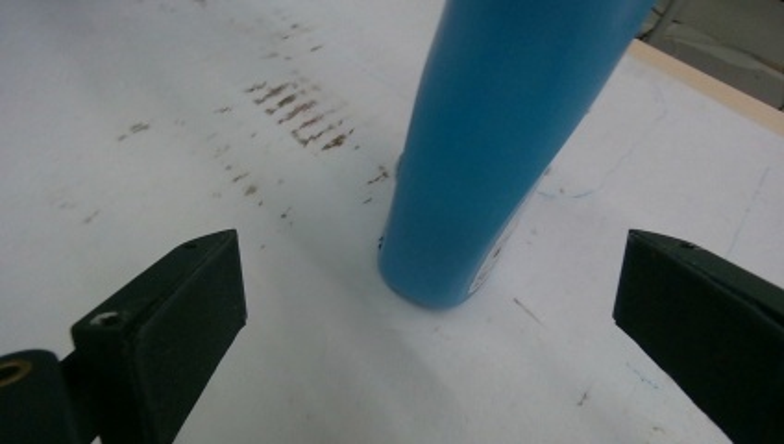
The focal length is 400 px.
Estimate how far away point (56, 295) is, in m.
0.15
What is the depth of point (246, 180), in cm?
20.0
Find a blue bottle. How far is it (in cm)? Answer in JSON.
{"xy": [524, 58], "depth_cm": 8.7}
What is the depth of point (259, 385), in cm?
14.5
